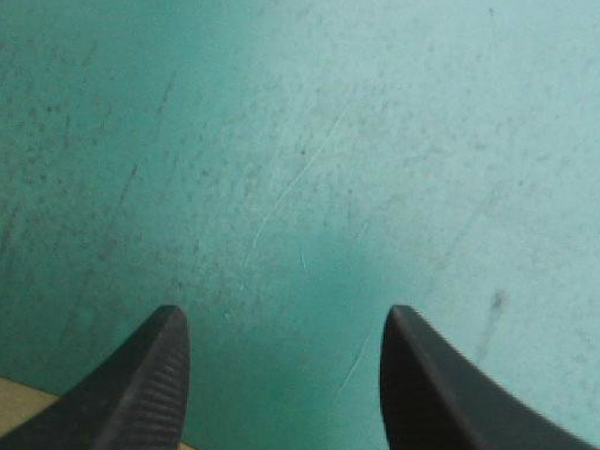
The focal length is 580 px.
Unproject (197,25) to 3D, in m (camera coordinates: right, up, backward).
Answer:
(-0.054, 0.104, -0.295)

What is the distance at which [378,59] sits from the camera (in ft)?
0.95

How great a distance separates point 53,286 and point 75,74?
0.11 meters

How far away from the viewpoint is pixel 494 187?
0.28m

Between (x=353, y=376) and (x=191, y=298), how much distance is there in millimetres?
89

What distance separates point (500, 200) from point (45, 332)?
236 millimetres

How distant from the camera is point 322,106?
291mm

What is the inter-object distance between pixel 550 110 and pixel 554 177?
1.28 inches

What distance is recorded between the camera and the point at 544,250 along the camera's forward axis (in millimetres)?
283

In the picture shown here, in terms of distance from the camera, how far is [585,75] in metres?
0.28

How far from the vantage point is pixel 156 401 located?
0.10 metres

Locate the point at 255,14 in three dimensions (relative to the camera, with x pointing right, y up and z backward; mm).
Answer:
(-23, 109, -294)

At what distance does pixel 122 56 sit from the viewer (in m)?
0.30

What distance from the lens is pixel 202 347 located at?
0.955 ft

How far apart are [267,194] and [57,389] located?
0.14 metres

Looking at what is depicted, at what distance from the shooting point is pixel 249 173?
0.29 m

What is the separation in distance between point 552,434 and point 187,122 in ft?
0.81

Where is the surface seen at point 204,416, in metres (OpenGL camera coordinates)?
(-0.048, -0.094, -0.290)
